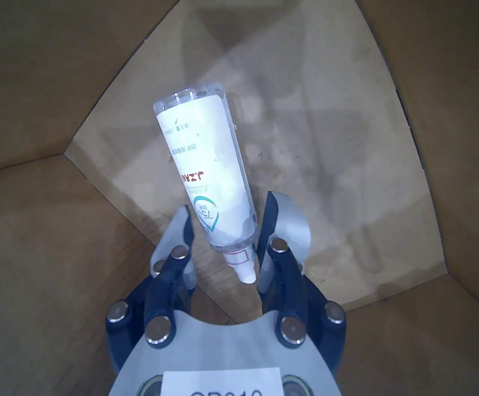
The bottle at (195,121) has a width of 4 centimetres.
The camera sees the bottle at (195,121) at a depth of 9 centimetres.
